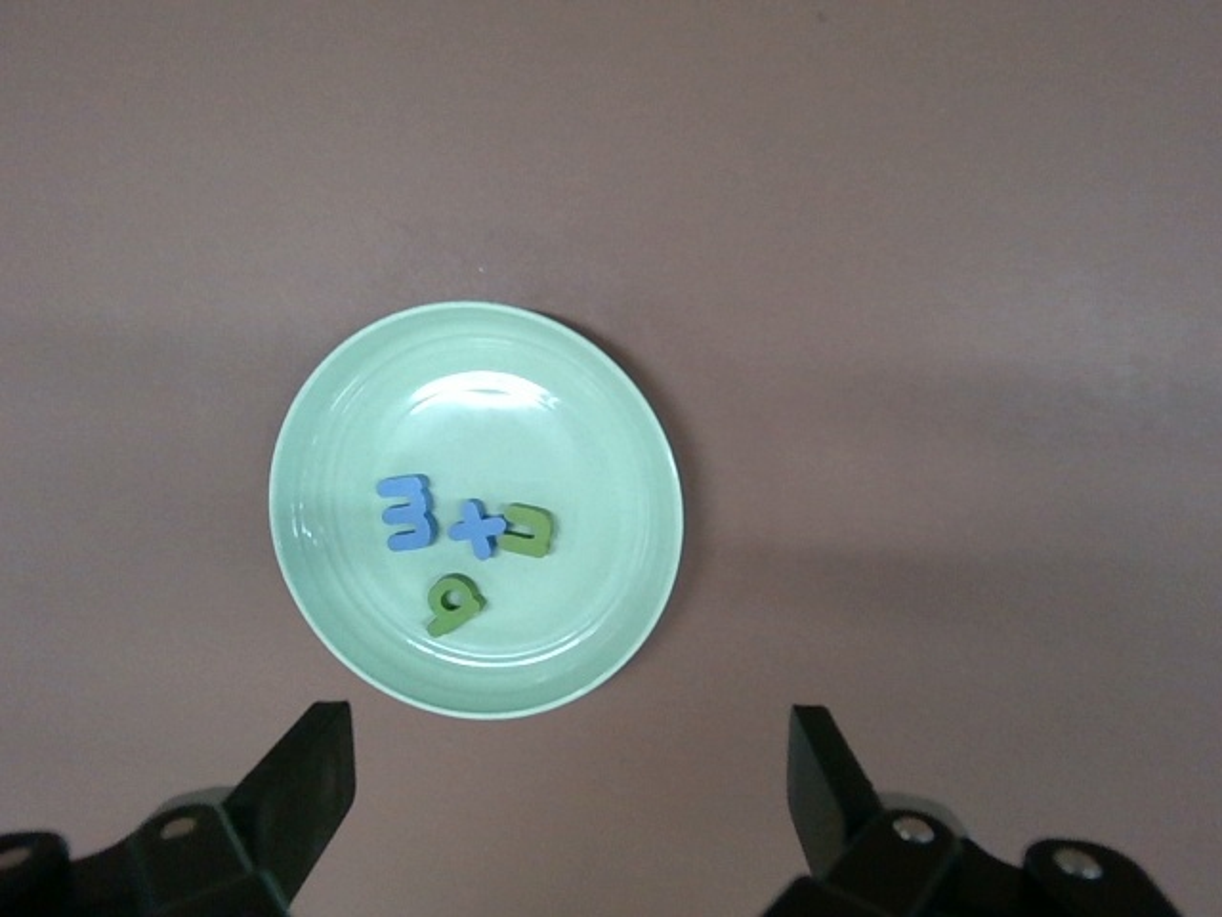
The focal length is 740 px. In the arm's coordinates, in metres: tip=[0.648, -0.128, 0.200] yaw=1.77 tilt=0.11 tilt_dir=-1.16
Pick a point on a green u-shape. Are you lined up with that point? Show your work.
Green u-shape: at (531, 532)
Spot straight below the gripper: (640, 552)
Offset right in the image ≈ -0.055 m
Offset up in the image ≈ 0.008 m
Image right, in the arm's axes = (cos(yaw), sin(yaw)) = (cos(1.77), sin(1.77)) = (-0.198, 0.980)
Image up, in the arm's axes = (-sin(yaw), cos(yaw)) = (-0.980, -0.198)
Move = offset right × image right + offset up × image up = -0.055 × (-0.198, 0.980) + 0.008 × (-0.980, -0.198) = (0.003, -0.055) m
Target = tip + move = (0.648, -0.128) + (0.003, -0.055) = (0.651, -0.183) m
Length of the move = √(0.003² + (-0.055)²) = 0.055 m
Lined up (within 0.02 m)? 0.055 ≥ 0.02, so no
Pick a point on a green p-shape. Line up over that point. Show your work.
Green p-shape: at (457, 606)
Spot straight below the gripper: (640, 552)
Offset right in the image ≈ -0.095 m
Offset up in the image ≈ -0.031 m
Image right, in the arm's axes = (cos(yaw), sin(yaw)) = (cos(1.77), sin(1.77)) = (-0.198, 0.980)
Image up, in the arm's axes = (-sin(yaw), cos(yaw)) = (-0.980, -0.198)
Move = offset right × image right + offset up × image up = -0.095 × (-0.198, 0.980) + (-0.031) × (-0.980, -0.198) = (0.049, -0.087) m
Target = tip + move = (0.648, -0.128) + (0.049, -0.087) = (0.697, -0.215) m
Length of the move = √(0.049² + (-0.087)²) = 0.100 m
Already lined up (within 0.02 m)? 0.100 ≥ 0.02, so no
